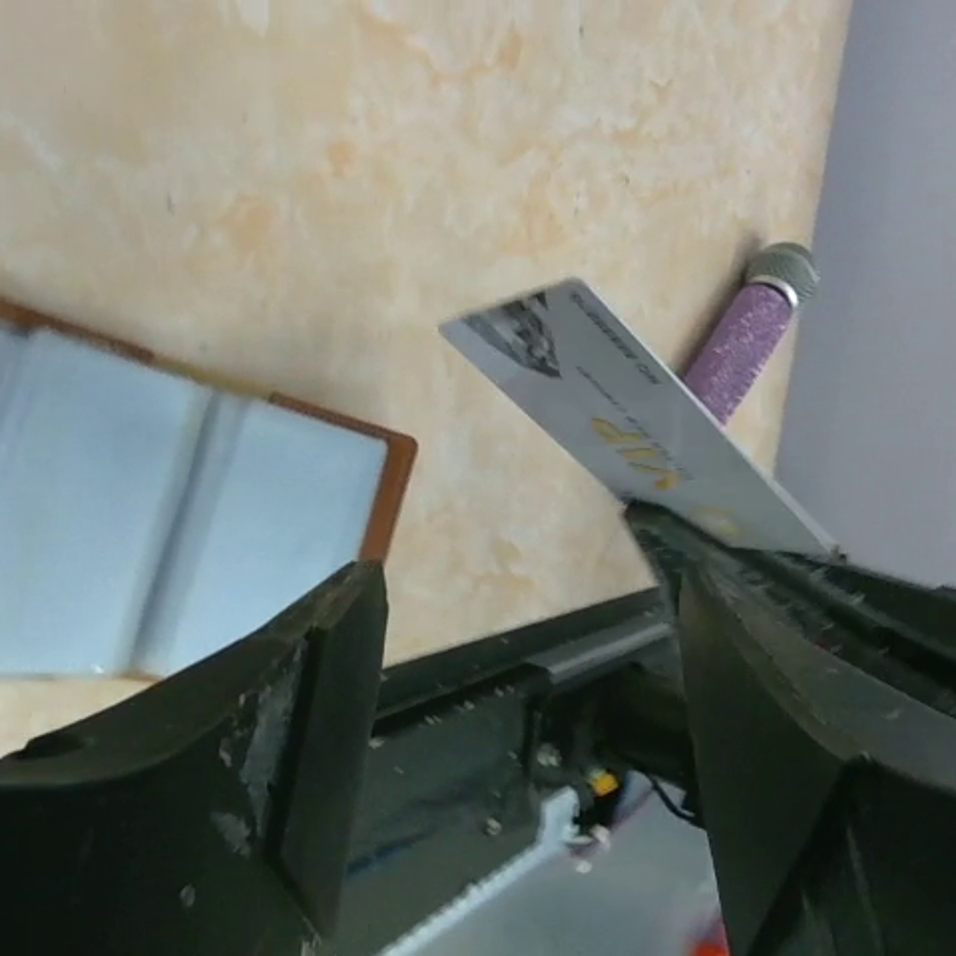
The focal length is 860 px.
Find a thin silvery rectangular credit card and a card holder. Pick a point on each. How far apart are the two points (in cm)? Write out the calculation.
Thin silvery rectangular credit card: pixel (550, 343), depth ≈ 16.7 cm
Card holder: pixel (216, 512), depth ≈ 27.9 cm
Offset in the image plane ≈ 11.2 cm
Depth offset = 27.9 − 16.7 = 11.2 cm
Straight-line distance = √(offset in the image plane² + depth offset²) = √(11.2² + 11.2²) = 15.8 cm
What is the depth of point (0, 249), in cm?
22.8
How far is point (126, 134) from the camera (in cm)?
24.9
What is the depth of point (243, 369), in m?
0.297
